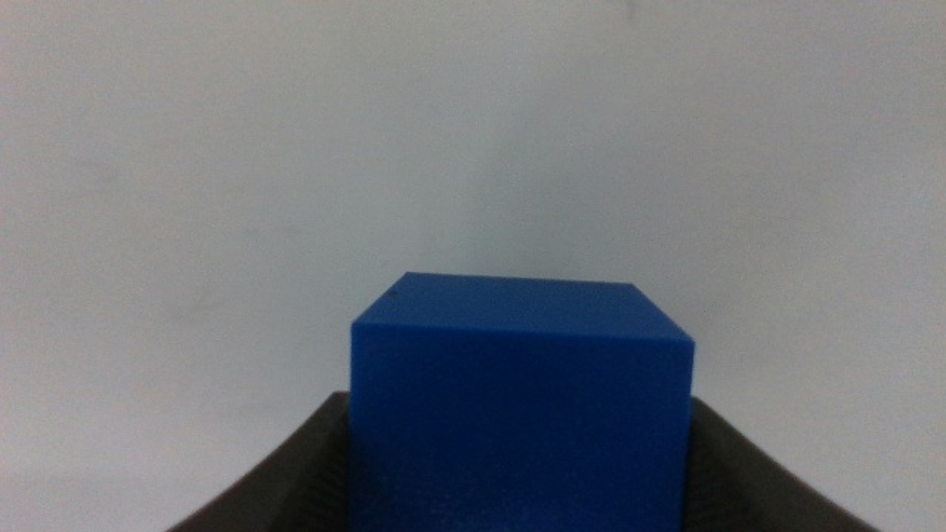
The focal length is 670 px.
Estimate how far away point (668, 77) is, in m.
0.154
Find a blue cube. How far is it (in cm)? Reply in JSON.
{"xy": [523, 374], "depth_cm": 10.3}
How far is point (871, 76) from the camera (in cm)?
15.2
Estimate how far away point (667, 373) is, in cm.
10.4
